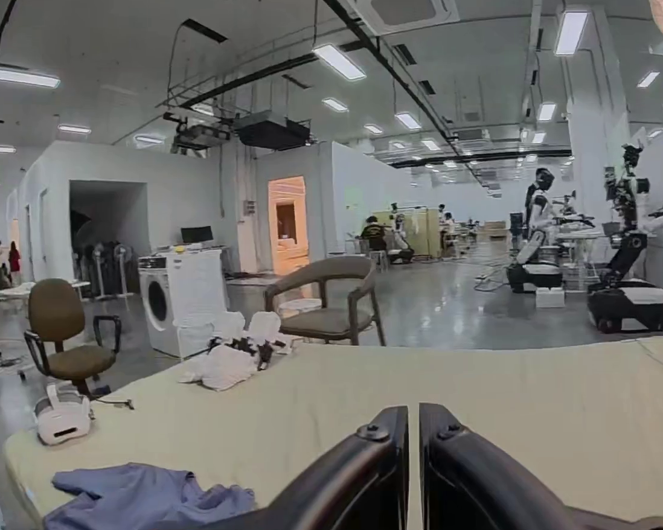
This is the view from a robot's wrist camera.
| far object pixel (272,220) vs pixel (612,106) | Pixel (272,220) |
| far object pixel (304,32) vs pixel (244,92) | Pixel (244,92) |
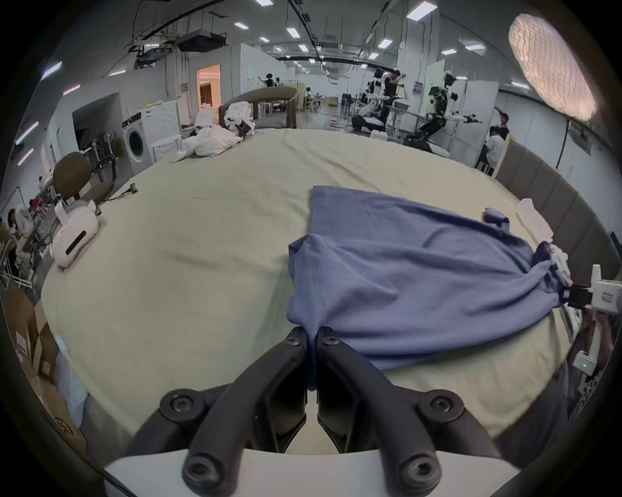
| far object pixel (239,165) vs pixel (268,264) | Pixel (239,165) |
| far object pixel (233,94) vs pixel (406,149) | Pixel (233,94) |
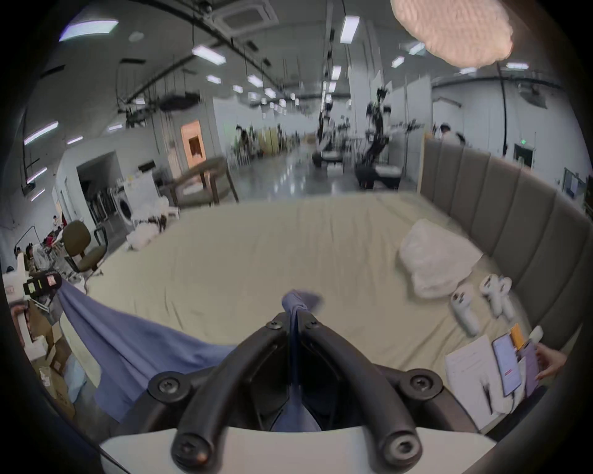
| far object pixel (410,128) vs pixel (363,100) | Pixel (363,100) |
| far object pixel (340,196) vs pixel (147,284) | Pixel (340,196) |
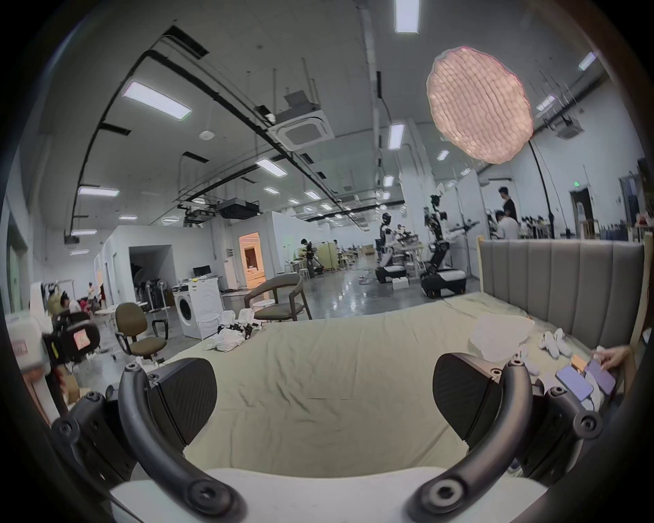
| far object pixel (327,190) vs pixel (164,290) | Pixel (327,190) |
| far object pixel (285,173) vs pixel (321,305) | Pixel (285,173) |
